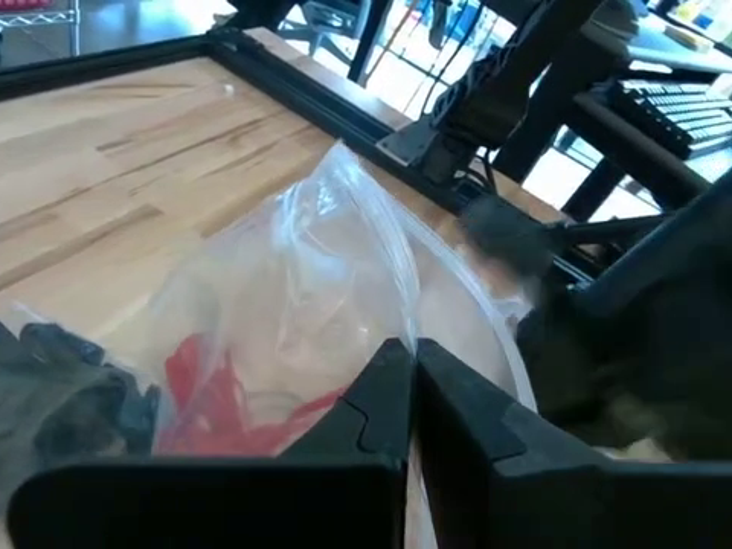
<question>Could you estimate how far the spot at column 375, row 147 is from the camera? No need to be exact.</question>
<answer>63 centimeters</answer>
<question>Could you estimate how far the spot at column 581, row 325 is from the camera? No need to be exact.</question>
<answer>21 centimeters</answer>
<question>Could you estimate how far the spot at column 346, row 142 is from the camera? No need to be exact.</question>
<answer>65 centimeters</answer>
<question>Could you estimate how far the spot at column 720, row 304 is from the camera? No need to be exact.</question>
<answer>18 centimeters</answer>
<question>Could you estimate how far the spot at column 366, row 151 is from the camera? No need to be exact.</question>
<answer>64 centimeters</answer>
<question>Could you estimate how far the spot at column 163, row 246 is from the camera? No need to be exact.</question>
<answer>42 centimeters</answer>
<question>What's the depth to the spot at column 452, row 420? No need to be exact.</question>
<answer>7 centimeters</answer>
